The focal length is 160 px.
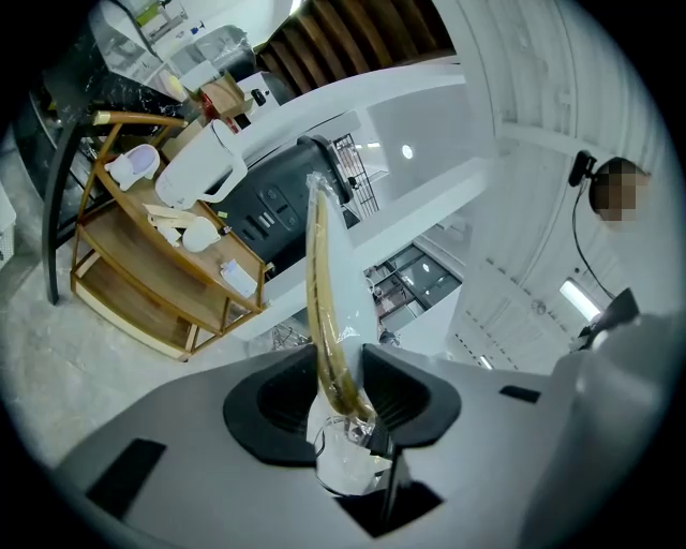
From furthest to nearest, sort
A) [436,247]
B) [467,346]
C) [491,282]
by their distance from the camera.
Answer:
[436,247]
[467,346]
[491,282]

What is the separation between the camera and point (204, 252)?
1.334 feet

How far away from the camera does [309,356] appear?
0.094 metres

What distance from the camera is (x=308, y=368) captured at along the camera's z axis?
93mm

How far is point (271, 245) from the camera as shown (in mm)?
1134

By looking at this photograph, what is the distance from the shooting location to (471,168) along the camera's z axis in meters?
0.991

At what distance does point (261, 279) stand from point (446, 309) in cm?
591.5

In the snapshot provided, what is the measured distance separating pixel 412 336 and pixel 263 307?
5.453 metres

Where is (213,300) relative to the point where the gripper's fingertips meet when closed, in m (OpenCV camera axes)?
(-0.540, 0.069, 0.469)

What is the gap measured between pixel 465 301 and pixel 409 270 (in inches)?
154.65

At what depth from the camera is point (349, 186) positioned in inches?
40.52

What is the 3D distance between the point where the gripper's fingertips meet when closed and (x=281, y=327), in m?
1.389

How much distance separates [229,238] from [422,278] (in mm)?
7027

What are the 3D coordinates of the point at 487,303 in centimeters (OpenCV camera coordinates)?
(275.5, 60.1, 239.1)

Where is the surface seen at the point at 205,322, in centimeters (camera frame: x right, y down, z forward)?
(-49.7, 18.6, 48.3)

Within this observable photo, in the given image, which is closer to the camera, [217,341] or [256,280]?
[256,280]

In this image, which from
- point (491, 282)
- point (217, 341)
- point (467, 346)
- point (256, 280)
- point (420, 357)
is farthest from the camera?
point (467, 346)

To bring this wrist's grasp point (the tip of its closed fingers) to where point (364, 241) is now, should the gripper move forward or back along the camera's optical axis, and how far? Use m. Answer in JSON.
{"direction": "forward", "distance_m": 0.871}

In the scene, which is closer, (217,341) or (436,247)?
(217,341)

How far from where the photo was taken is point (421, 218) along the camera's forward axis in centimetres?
100.5

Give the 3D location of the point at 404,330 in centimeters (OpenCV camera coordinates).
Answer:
(218.3, 199.1, 508.1)

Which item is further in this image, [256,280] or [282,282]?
[282,282]

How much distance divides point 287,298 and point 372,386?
1011 mm

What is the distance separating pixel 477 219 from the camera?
167.8 cm

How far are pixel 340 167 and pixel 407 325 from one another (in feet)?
17.785

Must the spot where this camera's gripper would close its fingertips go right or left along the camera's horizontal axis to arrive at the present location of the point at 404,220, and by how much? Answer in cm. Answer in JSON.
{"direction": "right", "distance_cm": 40.6}

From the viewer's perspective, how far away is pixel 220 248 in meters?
0.488
